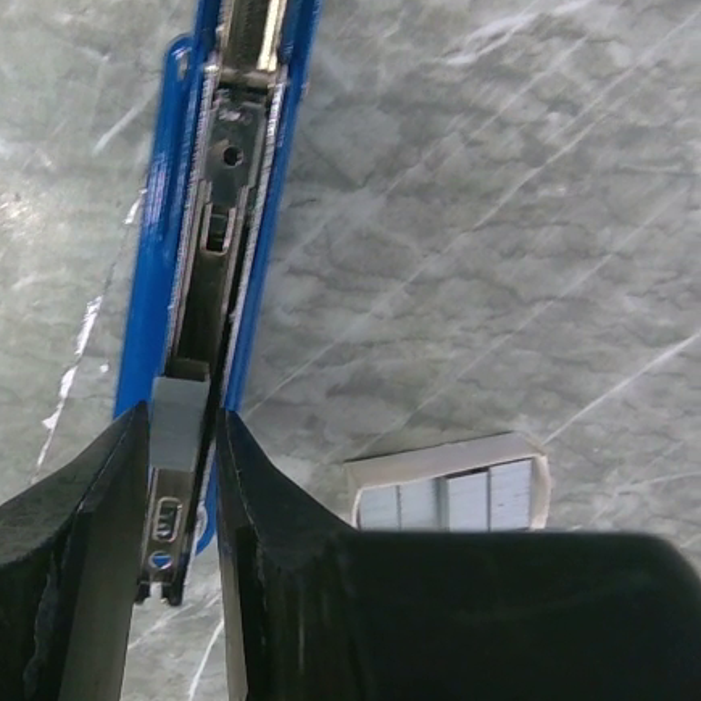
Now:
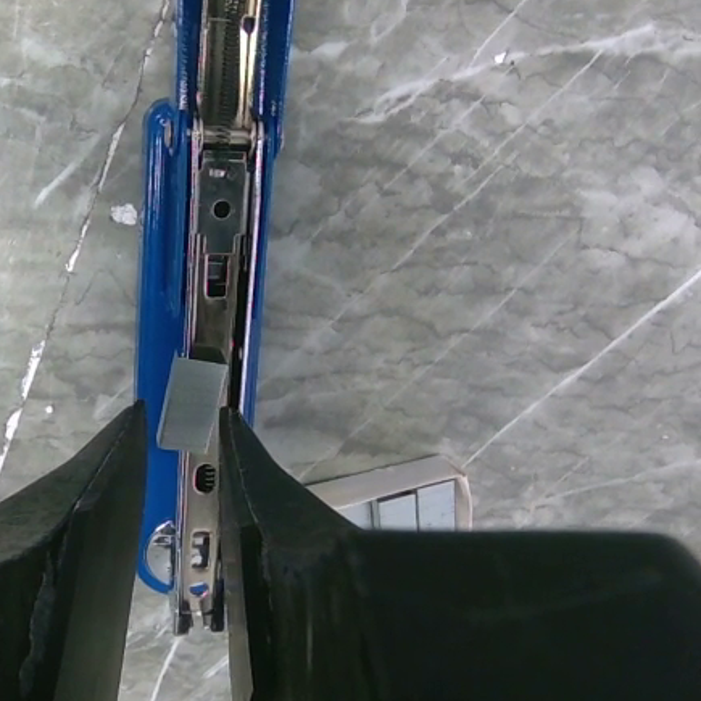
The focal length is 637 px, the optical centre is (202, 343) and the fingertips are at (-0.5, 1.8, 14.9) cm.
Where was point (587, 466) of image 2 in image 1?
[680, 451]
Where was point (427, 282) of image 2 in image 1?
[512, 244]
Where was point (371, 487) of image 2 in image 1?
[439, 463]
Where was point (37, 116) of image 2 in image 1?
[100, 56]
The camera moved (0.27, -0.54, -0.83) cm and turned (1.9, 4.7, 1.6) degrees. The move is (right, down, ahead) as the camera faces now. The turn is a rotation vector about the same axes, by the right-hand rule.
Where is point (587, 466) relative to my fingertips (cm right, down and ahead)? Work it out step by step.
Match in image 1: (680, 451)
Lens distortion: too large to triangulate
Depth by eye ~ 22.0 cm
Right of the camera ~ 13.5 cm
Down from the camera ~ 4.3 cm
Offset = (right, down, depth) - fingertips = (13.5, 4.3, 22.0) - (-0.5, 1.8, 14.9) = (14.0, 2.5, 7.1) cm
Between the fingers? no
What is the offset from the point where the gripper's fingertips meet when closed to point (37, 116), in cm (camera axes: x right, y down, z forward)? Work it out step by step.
Match in image 1: (100, 56)
Lens distortion: small
With the camera's turn undone = (100, 56) rotated by (-1.9, -4.7, -1.6) degrees = (40, 80)
Shift in y = 80 - 116 = -36 px
Pixels from centre = 80 - 343 = -263 px
Depth = (focal length * move down - pixels from centre * move ahead) / shift = (637 * (-0.54) - (-263) * (-0.83)) / (-36) = (-343.98 - 218.29) / (-36) = -562.27 / (-36) = 15.6 cm
Right of the camera = (x - centre x) * depth / focal length = (37 - 202) * 15.6 / 637 = -4.0 cm
Down from the camera = (y - centre y) * depth / focal length = (116 - 343) * 15.6 / 637 = -5.6 cm
Offset = (right, down, depth) - fingertips = (-4.0, -5.6, 15.6) - (-0.5, 1.8, 14.9) = (-3.5, -7.4, 0.7) cm
Between the fingers? no
